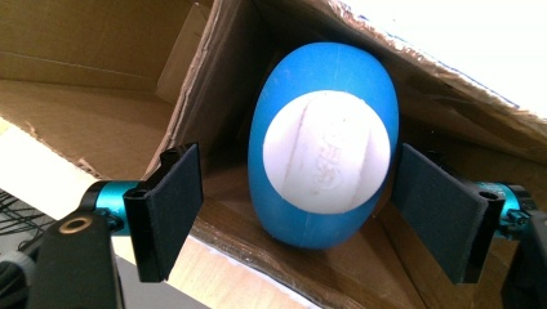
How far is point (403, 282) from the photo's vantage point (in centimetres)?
16.7

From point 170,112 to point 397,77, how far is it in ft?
0.64

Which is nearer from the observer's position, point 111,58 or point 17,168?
point 111,58

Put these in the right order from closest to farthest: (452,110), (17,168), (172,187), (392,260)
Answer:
(172,187) < (452,110) < (392,260) < (17,168)

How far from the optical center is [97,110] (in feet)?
0.55

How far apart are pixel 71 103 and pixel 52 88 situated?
0.02m

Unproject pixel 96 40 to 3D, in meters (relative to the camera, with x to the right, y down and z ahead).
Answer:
(-0.117, -0.075, 0.183)

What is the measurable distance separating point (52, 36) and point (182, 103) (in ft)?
0.36

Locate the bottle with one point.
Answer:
(323, 155)

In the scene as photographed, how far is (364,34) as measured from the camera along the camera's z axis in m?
0.10

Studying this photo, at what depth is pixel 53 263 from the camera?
5.2 centimetres

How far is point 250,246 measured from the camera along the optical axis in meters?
0.12

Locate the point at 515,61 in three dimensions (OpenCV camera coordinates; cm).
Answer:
(20.1, -7.8, 23.1)

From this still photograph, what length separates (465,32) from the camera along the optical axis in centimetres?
23.2

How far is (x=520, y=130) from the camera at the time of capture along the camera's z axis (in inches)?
3.94

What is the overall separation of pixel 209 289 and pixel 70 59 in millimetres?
269

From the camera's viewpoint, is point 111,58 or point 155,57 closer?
point 111,58

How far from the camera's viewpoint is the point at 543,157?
0.386 ft
